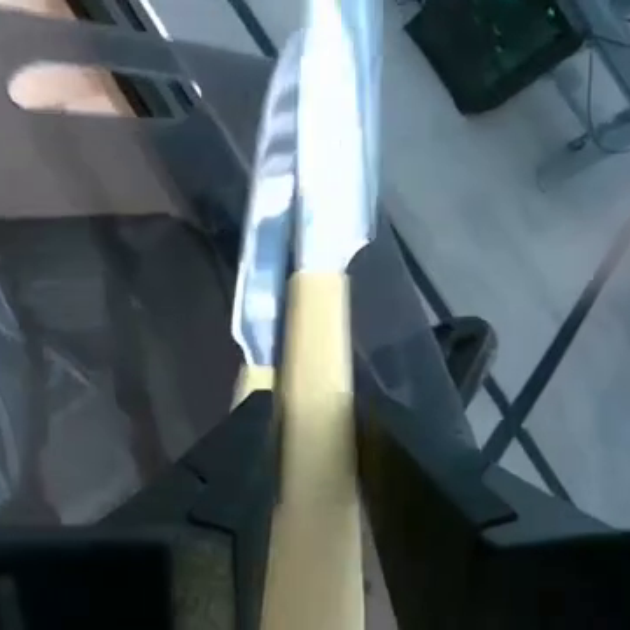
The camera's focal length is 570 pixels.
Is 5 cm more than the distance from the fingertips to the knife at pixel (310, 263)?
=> yes
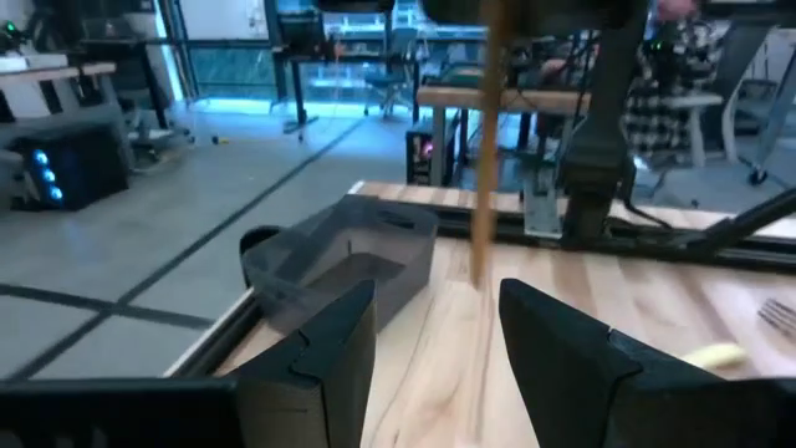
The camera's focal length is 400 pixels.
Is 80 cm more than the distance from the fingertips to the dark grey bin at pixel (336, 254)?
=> yes
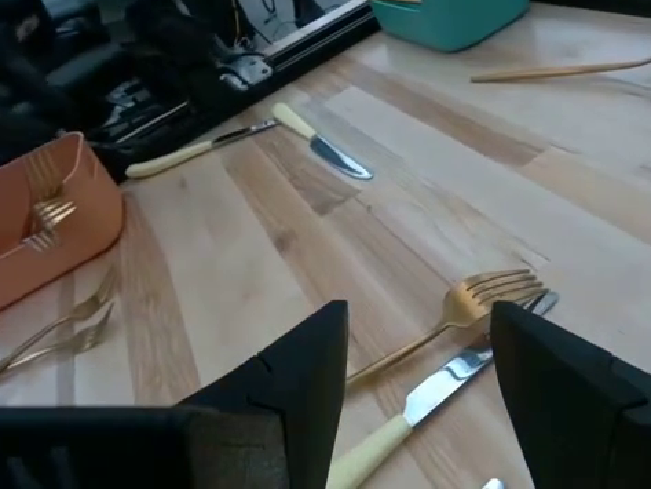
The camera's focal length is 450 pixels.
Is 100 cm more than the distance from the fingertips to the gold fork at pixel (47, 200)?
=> yes
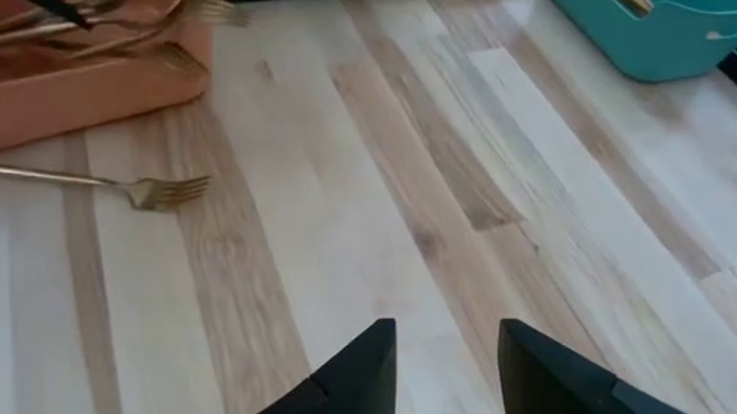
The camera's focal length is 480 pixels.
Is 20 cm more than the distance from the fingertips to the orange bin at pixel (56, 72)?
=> no
